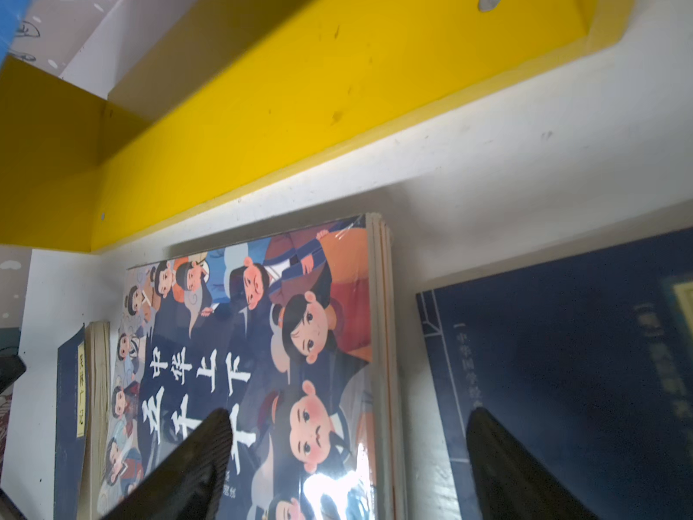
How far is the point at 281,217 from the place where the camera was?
0.210 m

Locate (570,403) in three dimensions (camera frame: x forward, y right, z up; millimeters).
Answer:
(106, 81, -49)

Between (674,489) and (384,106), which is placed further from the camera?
(384,106)

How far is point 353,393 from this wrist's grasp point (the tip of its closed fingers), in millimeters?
32

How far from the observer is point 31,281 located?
0.533 meters

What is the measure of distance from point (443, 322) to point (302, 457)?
0.285 feet

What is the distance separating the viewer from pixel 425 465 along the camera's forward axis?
142 millimetres

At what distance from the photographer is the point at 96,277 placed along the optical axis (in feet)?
1.241

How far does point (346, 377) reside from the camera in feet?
0.423

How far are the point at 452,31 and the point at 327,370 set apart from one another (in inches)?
6.50

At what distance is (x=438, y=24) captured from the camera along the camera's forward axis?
14.7cm

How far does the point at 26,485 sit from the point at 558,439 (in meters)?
0.677

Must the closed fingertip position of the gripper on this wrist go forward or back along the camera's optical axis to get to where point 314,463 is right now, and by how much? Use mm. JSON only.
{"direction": "forward", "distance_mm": 36}

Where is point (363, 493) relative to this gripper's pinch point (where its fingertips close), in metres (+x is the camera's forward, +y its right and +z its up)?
(0.023, 0.007, -0.038)

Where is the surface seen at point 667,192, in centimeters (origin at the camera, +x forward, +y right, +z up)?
(10.5, 11.7, 2.3)

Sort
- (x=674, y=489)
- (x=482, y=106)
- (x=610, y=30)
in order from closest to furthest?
(x=674, y=489) < (x=610, y=30) < (x=482, y=106)

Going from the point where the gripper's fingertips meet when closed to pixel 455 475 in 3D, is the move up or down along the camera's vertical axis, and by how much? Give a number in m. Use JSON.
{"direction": "down", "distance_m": 0.039}

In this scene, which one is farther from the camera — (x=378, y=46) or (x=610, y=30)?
(x=378, y=46)

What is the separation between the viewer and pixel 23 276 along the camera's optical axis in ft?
1.936

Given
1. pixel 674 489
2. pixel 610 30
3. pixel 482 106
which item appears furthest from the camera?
pixel 482 106

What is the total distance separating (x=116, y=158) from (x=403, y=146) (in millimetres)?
362

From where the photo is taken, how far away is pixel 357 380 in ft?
0.413

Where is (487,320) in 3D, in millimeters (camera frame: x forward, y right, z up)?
(126, 61, -24)

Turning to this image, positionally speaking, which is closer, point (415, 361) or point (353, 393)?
point (353, 393)

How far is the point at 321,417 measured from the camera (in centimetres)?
13.3

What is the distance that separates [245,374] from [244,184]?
0.127 metres

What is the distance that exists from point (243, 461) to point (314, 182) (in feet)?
0.512
